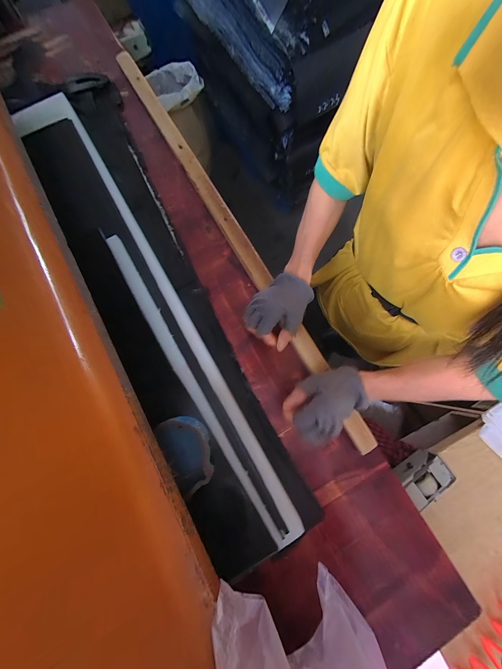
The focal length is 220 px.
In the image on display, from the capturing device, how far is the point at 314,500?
36.0cm

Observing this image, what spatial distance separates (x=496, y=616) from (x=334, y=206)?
79.8cm

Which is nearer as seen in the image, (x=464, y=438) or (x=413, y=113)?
(x=413, y=113)

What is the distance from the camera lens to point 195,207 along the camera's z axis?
470 mm

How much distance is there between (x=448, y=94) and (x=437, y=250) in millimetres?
117

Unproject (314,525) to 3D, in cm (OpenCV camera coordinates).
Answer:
(10.1, 30.2, 34.8)

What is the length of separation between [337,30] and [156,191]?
861mm

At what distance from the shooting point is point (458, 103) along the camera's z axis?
16.1 centimetres

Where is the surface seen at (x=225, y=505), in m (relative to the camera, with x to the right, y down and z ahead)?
(-0.035, 0.235, 0.303)

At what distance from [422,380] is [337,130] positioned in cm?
34.6

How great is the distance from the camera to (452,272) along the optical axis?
0.701 ft

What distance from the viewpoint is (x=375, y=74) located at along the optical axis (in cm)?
20.0

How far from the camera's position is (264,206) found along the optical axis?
1267mm

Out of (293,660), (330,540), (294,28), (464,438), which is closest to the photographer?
(293,660)

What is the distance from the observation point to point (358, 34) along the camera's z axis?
740 millimetres

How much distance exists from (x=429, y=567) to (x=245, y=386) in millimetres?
389

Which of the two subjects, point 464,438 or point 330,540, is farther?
point 464,438

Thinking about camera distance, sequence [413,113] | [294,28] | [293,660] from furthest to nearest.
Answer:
[294,28] → [293,660] → [413,113]

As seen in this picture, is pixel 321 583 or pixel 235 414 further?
pixel 235 414

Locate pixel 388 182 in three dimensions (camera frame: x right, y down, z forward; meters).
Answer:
(0.150, -0.165, 0.240)

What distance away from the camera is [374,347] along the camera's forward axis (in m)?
0.48

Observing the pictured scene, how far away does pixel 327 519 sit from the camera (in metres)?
0.35

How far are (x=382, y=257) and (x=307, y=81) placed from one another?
0.96 metres
